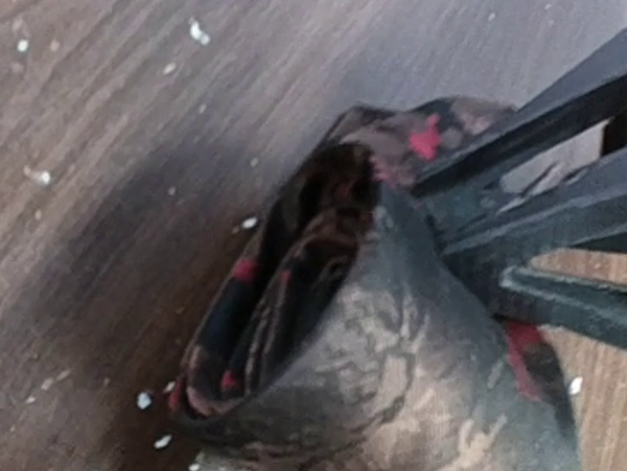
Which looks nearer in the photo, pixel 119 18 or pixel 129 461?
pixel 129 461

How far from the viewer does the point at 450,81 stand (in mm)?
205

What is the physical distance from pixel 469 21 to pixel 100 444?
0.21 metres

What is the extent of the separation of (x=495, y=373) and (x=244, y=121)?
94 millimetres

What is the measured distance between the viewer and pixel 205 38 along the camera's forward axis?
0.15 meters

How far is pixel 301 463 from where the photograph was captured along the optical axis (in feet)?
0.29

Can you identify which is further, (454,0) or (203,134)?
(454,0)

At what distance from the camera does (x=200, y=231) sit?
0.14 metres

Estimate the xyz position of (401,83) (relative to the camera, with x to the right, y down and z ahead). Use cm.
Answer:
(3.0, -5.1, 19.0)

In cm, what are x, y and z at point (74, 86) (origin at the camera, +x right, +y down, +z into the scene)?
(-5.8, -3.6, 12.9)

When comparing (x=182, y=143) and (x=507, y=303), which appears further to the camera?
(x=182, y=143)

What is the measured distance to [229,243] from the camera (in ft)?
0.46

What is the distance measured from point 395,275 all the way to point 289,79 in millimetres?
95

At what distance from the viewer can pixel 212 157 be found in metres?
0.14

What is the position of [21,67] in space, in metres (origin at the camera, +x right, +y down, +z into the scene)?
(-0.070, -0.040, 0.122)

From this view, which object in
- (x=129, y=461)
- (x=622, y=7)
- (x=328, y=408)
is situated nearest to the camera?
(x=328, y=408)

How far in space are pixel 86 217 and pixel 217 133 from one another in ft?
0.14

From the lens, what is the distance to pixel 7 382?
0.342 ft

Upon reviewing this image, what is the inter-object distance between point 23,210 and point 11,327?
26mm

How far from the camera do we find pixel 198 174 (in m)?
0.14

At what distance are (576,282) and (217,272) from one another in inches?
3.28

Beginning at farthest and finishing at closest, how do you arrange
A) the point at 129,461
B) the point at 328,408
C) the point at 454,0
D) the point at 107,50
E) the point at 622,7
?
1. the point at 622,7
2. the point at 454,0
3. the point at 107,50
4. the point at 129,461
5. the point at 328,408

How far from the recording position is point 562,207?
105 millimetres
